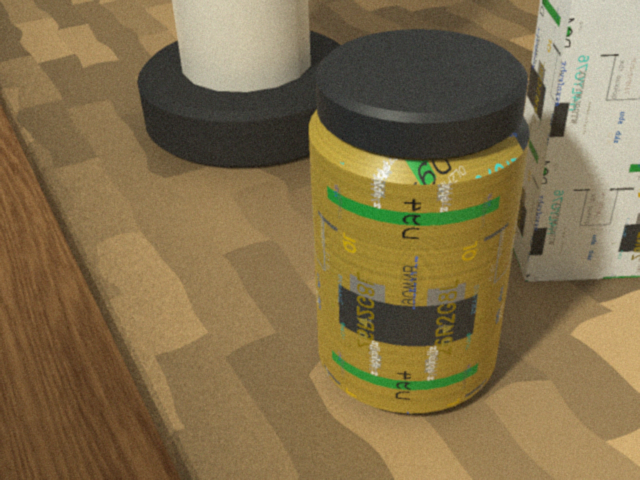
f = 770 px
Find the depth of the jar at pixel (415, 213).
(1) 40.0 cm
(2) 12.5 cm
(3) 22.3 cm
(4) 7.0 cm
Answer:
3
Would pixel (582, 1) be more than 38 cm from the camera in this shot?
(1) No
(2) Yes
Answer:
1
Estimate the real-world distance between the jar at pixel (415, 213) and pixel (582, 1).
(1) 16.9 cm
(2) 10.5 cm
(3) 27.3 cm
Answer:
2
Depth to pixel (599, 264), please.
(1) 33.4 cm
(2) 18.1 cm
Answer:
1
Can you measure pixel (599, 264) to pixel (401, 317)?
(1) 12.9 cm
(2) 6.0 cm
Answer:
1
